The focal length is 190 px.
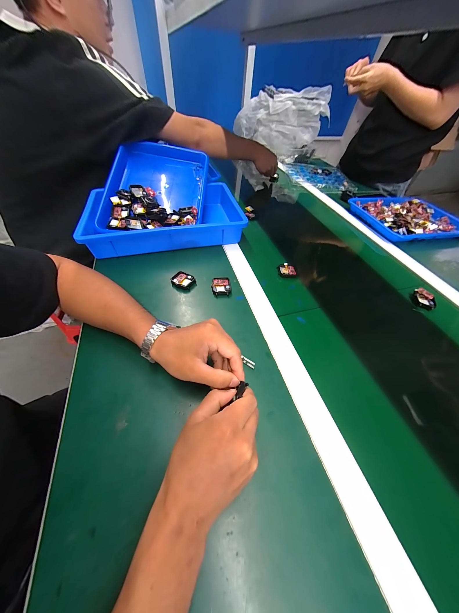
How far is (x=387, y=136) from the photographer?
28.40 inches

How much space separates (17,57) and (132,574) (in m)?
1.081

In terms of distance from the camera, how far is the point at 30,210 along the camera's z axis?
60.8 cm

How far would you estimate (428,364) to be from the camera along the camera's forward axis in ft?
2.087

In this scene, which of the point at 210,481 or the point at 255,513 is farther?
the point at 255,513

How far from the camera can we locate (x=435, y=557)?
22.2 centimetres

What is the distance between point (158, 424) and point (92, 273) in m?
0.259

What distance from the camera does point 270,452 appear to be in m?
0.237

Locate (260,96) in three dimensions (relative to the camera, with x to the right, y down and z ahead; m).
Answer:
(0.155, -1.048, 0.965)

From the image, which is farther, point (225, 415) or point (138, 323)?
point (138, 323)

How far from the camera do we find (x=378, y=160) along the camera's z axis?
77.6 centimetres

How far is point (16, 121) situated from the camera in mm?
492

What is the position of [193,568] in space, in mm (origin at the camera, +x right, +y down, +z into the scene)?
(-28, 206, 152)

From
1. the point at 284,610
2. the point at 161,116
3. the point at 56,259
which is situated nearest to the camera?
the point at 284,610

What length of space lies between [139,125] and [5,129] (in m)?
0.335

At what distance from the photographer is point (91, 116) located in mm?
504

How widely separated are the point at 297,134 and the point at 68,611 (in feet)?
4.840

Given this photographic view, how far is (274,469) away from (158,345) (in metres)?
0.202

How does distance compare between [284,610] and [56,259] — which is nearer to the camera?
[284,610]

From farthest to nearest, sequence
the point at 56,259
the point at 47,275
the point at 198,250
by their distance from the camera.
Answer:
1. the point at 198,250
2. the point at 56,259
3. the point at 47,275

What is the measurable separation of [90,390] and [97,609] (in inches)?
7.45

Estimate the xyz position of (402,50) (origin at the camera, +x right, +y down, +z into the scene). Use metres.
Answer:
(0.597, -0.881, 0.668)

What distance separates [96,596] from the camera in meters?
0.167
